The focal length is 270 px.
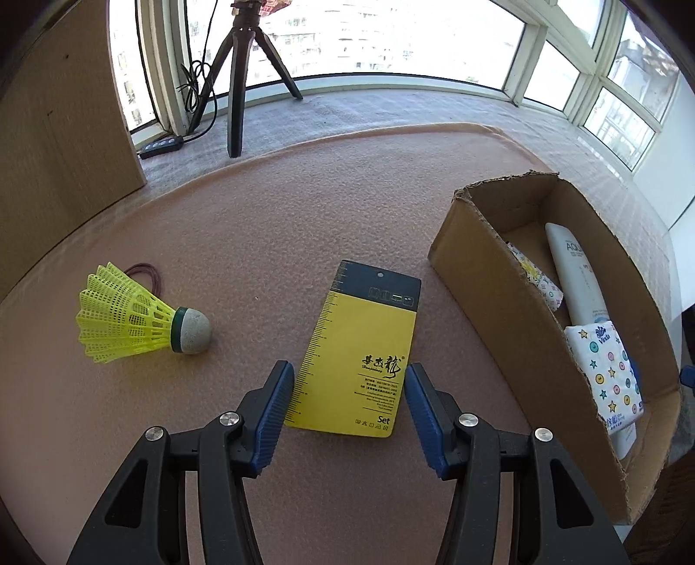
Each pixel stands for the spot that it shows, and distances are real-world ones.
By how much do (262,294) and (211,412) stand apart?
7.9 centimetres

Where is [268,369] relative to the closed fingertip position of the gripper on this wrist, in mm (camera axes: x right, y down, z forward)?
(-45, 6, 11)

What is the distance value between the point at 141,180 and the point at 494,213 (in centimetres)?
35.4

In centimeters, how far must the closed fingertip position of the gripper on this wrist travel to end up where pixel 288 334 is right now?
4.4

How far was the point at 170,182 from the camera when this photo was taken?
0.221 m

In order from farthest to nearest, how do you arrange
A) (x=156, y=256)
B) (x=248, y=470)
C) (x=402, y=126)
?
1. (x=402, y=126)
2. (x=156, y=256)
3. (x=248, y=470)

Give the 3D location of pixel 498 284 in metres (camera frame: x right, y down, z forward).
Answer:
(0.079, -0.006, 0.125)

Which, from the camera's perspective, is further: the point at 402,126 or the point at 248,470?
the point at 402,126

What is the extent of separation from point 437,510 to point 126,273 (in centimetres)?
27.4

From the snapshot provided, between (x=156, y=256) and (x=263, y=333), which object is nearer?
(x=263, y=333)

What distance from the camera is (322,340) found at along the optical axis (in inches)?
5.17

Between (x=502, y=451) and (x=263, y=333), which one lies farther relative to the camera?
(x=263, y=333)

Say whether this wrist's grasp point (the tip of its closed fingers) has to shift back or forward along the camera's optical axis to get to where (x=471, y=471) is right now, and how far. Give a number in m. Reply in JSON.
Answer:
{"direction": "back", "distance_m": 0.076}

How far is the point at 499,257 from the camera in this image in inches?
4.62

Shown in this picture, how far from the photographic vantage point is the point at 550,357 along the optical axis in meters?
0.103

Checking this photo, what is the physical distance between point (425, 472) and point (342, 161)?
0.872ft

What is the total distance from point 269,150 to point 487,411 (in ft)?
1.024

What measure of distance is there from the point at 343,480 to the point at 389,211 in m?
0.195

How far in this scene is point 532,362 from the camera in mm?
117

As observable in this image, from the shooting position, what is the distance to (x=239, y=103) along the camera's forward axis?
214mm

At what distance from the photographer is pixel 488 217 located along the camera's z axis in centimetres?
17.4

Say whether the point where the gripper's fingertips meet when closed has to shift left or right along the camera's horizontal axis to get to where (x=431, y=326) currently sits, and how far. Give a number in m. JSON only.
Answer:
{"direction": "right", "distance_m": 0.052}

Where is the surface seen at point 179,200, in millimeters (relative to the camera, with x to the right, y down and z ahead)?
(-161, -91, 204)

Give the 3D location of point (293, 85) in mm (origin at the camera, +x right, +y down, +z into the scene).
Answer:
(-84, -317, 304)

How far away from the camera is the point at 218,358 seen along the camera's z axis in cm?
14.1

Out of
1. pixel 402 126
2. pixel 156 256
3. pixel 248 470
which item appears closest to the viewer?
pixel 248 470

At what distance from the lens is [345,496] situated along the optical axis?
0.363ft
